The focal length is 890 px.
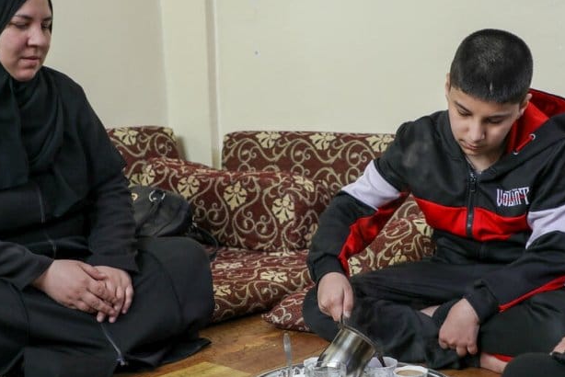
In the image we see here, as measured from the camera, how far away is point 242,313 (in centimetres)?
296

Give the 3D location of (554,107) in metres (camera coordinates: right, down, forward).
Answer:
(0.76, -0.23, 2.45)

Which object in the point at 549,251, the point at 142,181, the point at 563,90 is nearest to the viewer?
the point at 549,251

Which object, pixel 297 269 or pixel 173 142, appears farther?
pixel 173 142

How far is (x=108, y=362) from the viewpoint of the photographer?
92.3 inches

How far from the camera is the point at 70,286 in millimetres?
2365

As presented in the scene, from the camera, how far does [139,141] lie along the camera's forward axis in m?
3.94

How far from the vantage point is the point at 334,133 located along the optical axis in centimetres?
366

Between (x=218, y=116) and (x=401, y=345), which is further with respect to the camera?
(x=218, y=116)

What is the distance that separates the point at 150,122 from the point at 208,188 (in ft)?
2.65

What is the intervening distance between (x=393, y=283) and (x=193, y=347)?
1.99 ft

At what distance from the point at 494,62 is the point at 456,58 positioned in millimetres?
114

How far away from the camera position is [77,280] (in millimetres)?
2372

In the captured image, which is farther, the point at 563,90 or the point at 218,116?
the point at 218,116

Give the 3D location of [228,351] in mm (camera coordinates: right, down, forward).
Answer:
(-156, 475, 2612)

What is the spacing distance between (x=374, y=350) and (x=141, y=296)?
0.87m

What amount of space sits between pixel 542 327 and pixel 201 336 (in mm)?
1083

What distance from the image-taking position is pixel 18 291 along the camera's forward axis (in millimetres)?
2353

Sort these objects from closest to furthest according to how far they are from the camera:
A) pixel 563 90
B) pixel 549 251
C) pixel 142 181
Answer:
pixel 549 251 → pixel 563 90 → pixel 142 181

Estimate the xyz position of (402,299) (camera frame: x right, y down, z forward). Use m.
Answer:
(0.34, 0.31, 2.52)

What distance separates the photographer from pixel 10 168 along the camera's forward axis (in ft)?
7.95

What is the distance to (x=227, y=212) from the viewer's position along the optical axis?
3.57 m

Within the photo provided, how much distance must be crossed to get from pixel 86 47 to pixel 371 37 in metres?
1.26
